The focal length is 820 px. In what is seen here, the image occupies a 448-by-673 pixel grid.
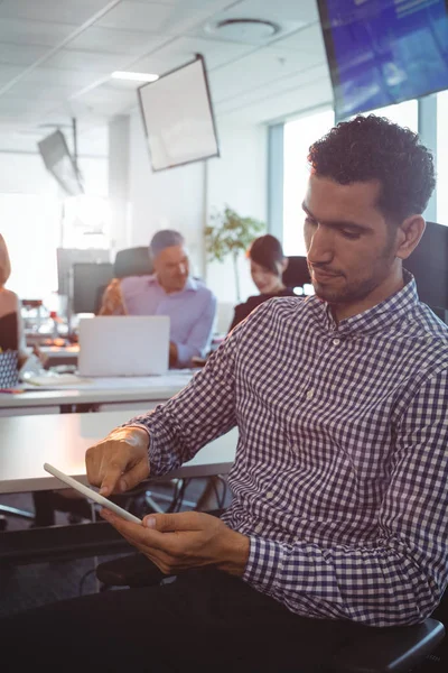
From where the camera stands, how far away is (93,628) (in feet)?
4.15

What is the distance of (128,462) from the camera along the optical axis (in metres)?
1.43

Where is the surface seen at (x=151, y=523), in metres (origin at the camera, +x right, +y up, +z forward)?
(-0.10, -0.26, 1.13)

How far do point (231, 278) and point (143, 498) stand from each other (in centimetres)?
691

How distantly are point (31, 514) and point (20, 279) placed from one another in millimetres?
1266

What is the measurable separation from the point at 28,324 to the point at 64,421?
4709mm

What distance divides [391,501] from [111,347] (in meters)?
2.12

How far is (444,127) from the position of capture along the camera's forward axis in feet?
19.1

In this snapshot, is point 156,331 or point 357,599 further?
point 156,331

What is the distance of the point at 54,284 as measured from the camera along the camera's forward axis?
22.5 ft

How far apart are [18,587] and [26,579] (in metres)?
0.09

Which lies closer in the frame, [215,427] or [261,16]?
[215,427]

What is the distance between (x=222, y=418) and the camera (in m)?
1.63

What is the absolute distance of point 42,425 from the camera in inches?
84.0

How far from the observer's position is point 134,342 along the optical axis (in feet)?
10.5

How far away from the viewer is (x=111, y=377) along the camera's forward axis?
10.5 feet

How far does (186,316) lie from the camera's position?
4324mm

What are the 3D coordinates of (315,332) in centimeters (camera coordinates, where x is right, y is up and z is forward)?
(16, 1, 148)

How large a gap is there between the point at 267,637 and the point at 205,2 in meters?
5.33

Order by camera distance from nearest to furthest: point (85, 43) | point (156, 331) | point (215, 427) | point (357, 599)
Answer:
point (357, 599) < point (215, 427) < point (156, 331) < point (85, 43)

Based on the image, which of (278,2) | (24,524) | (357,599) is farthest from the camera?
(278,2)

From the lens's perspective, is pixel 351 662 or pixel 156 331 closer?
pixel 351 662

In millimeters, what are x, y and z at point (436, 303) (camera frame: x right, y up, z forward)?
(445, 69, 1717)
